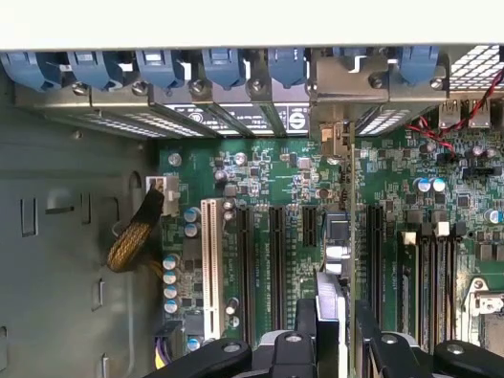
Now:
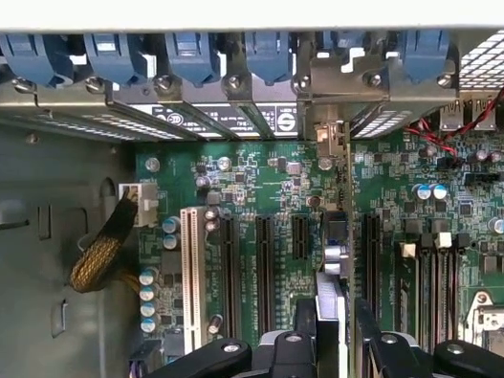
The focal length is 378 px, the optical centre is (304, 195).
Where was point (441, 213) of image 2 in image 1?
[440, 205]
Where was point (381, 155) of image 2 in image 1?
[384, 151]
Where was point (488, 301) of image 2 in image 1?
[484, 287]
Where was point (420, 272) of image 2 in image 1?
[420, 259]
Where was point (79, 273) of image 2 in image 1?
[116, 253]
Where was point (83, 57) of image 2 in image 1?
[130, 65]
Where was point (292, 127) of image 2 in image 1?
[302, 125]
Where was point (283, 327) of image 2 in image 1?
[293, 312]
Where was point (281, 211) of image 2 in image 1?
[292, 203]
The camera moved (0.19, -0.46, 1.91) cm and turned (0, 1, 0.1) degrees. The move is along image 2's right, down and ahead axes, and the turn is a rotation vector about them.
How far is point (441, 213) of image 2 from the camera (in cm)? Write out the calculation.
Same point in image 1: (440, 205)
Lens distortion: small
Without the rotation = (440, 205) rotated by (0, -1, -0.1) degrees = (433, 205)
Disparity in x = 433 - 441 = -8 px, too small to triangulate
Estimated depth: about 22.1 cm
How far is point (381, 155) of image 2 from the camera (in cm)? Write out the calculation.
Same point in image 1: (384, 151)
Lens distortion: small
Without the rotation = (384, 151) rotated by (0, -1, -0.1) degrees = (377, 151)
Disparity in x = 377 - 381 = -4 px, too small to triangulate
Estimated depth: about 21.9 cm
